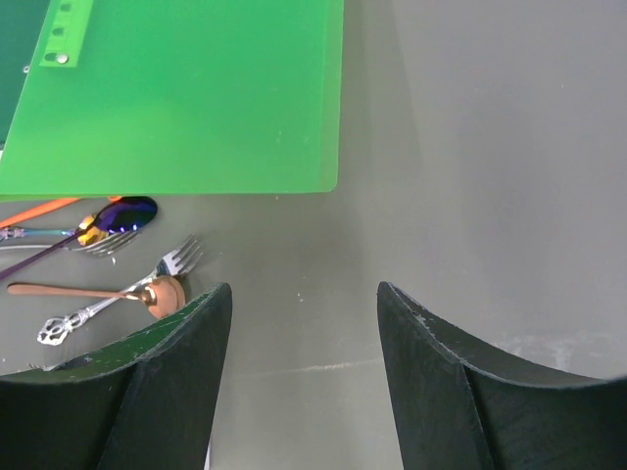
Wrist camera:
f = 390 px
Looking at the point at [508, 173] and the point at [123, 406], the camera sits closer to the point at [123, 406].
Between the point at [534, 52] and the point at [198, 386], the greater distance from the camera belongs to the point at [534, 52].
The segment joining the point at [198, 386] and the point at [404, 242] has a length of 22.9 centimetres.
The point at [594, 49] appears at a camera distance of 28.5 centimetres.
